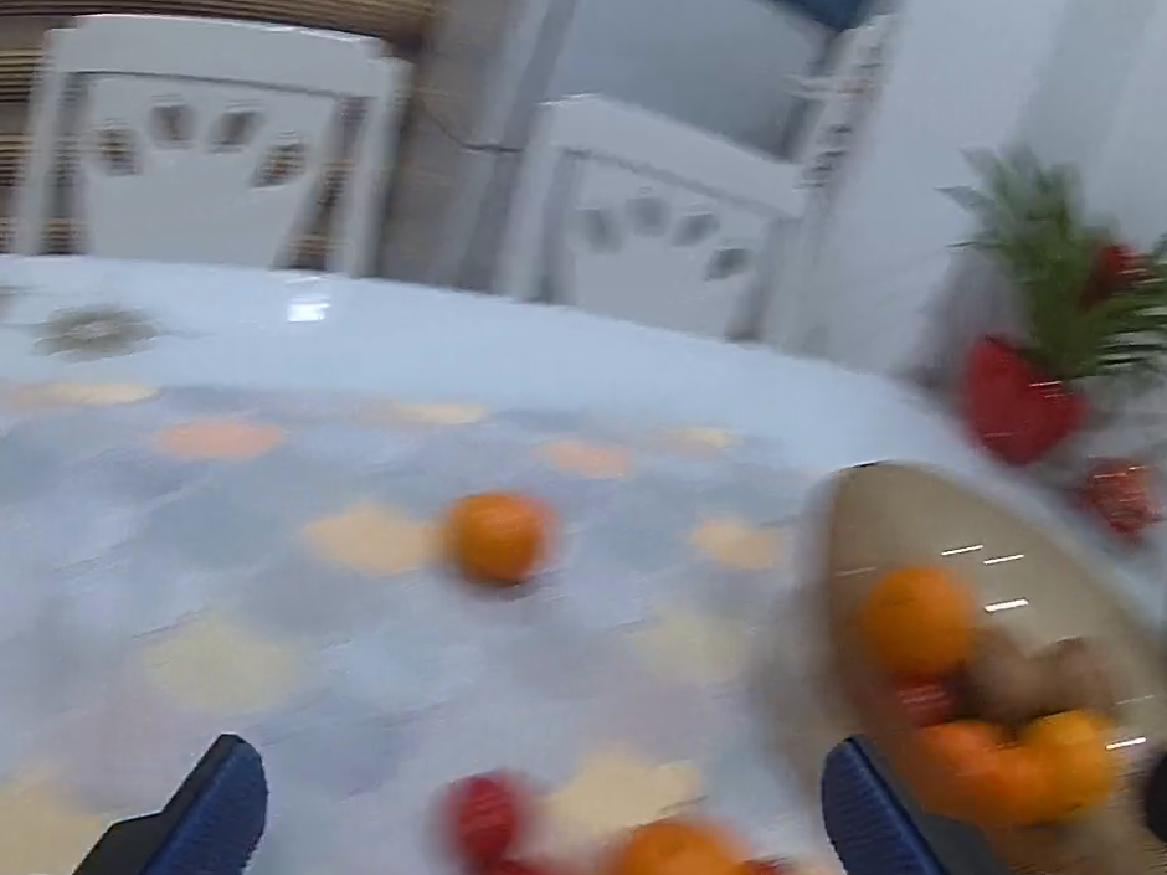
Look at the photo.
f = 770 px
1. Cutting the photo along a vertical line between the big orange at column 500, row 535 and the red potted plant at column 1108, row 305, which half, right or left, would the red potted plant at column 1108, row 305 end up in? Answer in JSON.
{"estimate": "right"}
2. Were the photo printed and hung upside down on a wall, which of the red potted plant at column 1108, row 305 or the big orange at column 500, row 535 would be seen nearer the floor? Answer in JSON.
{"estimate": "the red potted plant"}
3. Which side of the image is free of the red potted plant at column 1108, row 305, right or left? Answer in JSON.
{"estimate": "left"}
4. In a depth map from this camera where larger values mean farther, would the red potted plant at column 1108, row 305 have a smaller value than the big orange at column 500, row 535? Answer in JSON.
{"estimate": "no"}
